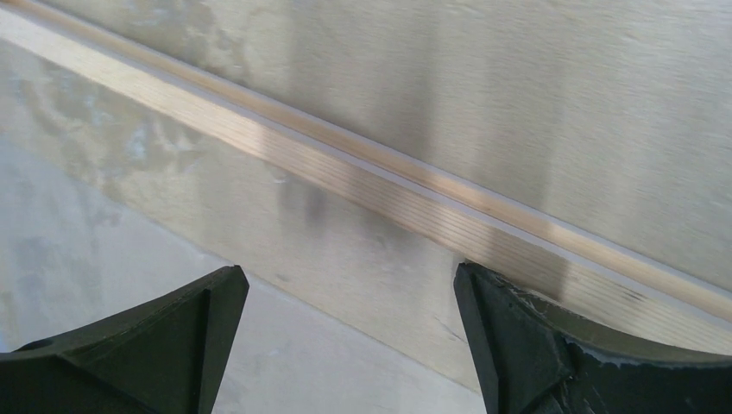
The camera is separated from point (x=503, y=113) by 13 centimeters.
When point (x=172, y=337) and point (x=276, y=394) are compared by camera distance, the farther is point (x=276, y=394).
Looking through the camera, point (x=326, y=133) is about 16 centimeters away.
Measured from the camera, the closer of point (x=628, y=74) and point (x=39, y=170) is point (x=628, y=74).
